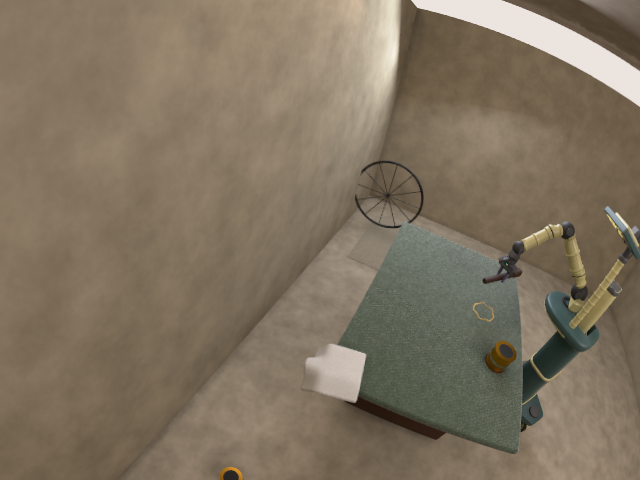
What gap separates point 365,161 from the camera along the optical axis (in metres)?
3.269

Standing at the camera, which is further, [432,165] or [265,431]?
[432,165]

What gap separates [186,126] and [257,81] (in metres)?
0.391

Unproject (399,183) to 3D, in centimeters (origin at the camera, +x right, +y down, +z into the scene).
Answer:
(103.8, -73.8, 393.7)

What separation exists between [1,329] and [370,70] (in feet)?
8.795

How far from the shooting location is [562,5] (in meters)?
1.658

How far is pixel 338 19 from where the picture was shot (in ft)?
4.705

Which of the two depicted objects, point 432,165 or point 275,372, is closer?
point 275,372

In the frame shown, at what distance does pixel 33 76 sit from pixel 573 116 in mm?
4182

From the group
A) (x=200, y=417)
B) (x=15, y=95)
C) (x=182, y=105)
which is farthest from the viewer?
(x=200, y=417)

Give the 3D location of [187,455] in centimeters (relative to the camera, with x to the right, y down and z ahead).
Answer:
(-74.4, 121.0, 134.7)

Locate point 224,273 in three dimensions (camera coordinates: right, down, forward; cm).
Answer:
(-48.0, 16.8, 151.1)

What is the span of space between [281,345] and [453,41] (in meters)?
3.509

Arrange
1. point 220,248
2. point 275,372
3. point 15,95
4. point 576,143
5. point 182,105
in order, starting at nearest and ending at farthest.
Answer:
point 15,95, point 182,105, point 220,248, point 275,372, point 576,143

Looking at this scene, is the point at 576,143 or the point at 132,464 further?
the point at 576,143

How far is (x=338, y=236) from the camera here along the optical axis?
3307mm

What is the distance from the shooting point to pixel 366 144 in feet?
9.937

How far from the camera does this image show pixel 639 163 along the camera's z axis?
7.338 feet

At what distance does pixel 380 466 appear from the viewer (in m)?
1.484

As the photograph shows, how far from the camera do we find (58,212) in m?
0.587

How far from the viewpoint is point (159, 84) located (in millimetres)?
724

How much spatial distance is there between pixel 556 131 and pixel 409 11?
2103mm

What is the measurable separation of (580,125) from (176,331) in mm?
4183
